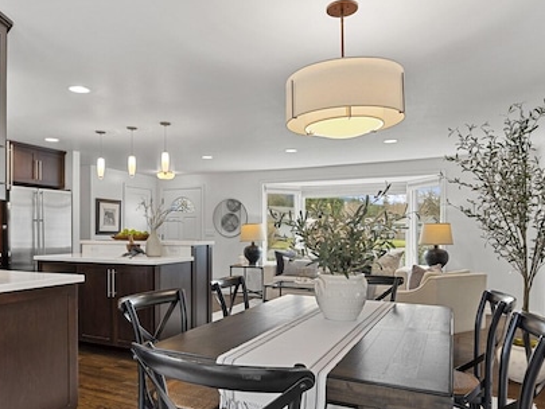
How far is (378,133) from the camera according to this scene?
18.0 feet

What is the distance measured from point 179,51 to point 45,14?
0.82m

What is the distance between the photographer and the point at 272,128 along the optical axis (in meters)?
5.20

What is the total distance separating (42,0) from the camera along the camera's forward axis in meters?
2.27

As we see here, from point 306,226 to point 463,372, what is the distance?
3.99 feet

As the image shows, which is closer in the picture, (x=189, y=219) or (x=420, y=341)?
(x=420, y=341)

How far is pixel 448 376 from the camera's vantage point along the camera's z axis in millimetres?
1423

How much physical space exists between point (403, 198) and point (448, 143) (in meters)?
2.43

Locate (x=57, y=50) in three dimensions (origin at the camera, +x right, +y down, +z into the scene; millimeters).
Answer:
(-1391, -991, 2864)

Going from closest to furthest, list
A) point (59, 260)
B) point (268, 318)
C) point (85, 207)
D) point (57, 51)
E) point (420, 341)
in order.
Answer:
point (420, 341)
point (268, 318)
point (57, 51)
point (59, 260)
point (85, 207)

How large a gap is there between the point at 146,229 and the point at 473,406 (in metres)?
7.80

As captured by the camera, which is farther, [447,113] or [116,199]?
[116,199]

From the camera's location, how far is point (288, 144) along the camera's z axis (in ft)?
20.1

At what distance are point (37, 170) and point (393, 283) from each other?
5.12 m

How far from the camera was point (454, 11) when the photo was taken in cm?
251

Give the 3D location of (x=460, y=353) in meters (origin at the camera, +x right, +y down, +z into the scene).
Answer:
(1.73, 1.38, 4.27)

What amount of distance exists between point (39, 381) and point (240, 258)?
6.52 metres

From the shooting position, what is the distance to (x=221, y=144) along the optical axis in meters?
6.11

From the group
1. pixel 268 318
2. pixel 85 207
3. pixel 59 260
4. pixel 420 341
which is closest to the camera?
pixel 420 341

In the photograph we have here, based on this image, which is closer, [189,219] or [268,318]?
[268,318]

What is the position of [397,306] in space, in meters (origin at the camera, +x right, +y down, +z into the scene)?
(0.74, 0.61, 2.75)

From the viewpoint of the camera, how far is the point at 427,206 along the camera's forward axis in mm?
7931

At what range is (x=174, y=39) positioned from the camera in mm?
2757
